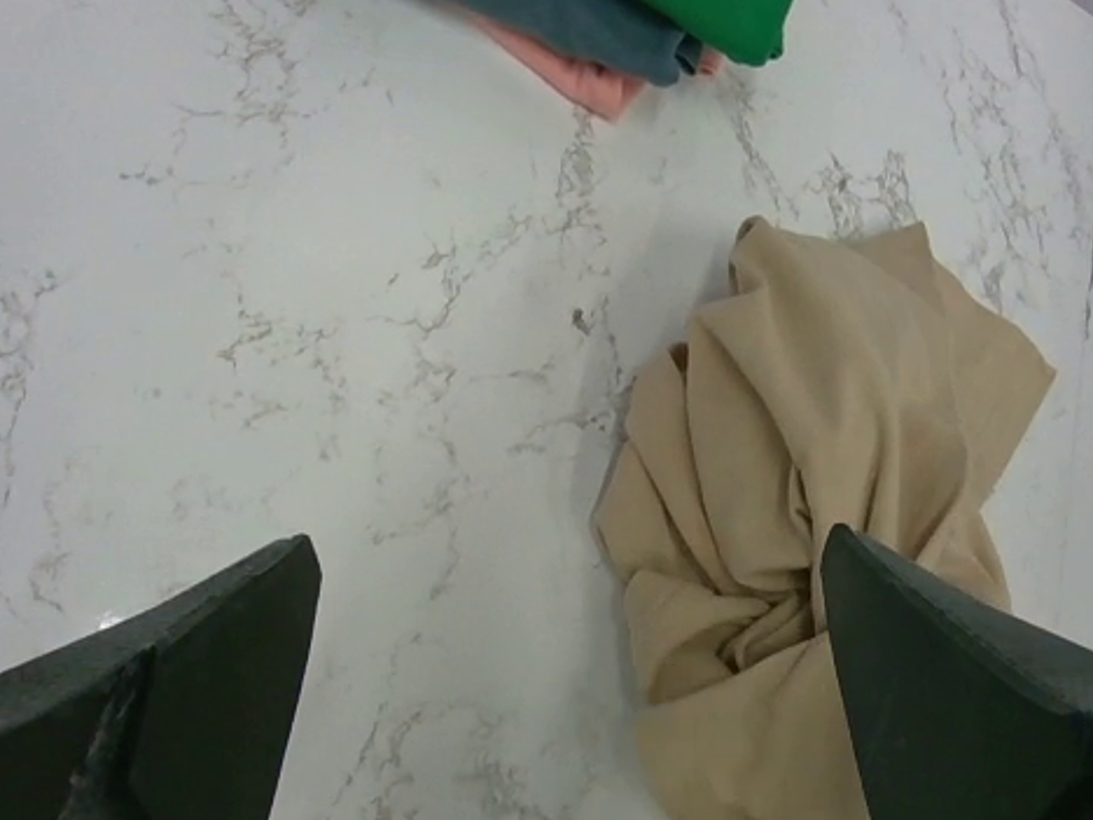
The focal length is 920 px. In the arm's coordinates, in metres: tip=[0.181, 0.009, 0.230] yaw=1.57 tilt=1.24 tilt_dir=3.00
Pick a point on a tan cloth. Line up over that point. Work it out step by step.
Tan cloth: at (851, 393)
Spot straight below the gripper: (361, 676)
Error right in the picture ≈ 0.152 m
Error up in the picture ≈ 0.094 m
Picture right, in the arm's axes = (cos(yaw), sin(yaw)) = (cos(1.57), sin(1.57)) = (0.001, 1.000)
Picture up, in the arm's axes = (-sin(yaw), cos(yaw)) = (-1.000, 0.001)
Move = error right × picture right + error up × picture up = 0.152 × (0.001, 1.000) + 0.094 × (-1.000, 0.001) = (-0.094, 0.152) m
Target = tip + move = (0.181, 0.009) + (-0.094, 0.152) = (0.087, 0.161) m
Distance to move = √((-0.094)² + 0.152²) = 0.179 m
Lined up before the move (within 0.02 m)? 0.179 ≥ 0.02, so no
